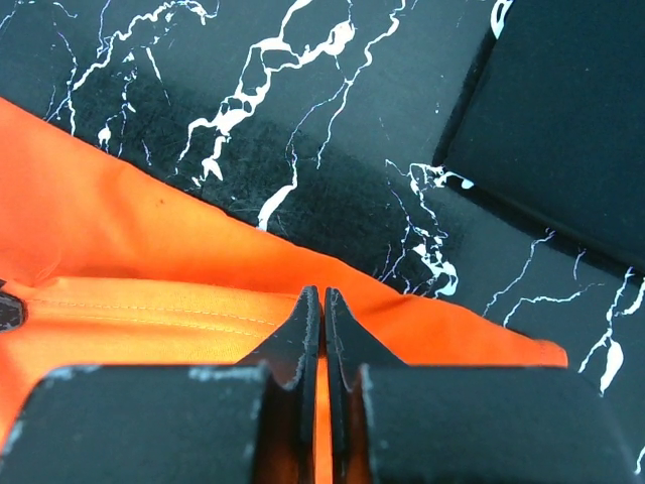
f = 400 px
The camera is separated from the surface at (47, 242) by 18.9 cm.
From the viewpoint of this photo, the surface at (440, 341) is 17.8 cm away.
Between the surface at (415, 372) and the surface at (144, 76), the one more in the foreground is the surface at (415, 372).
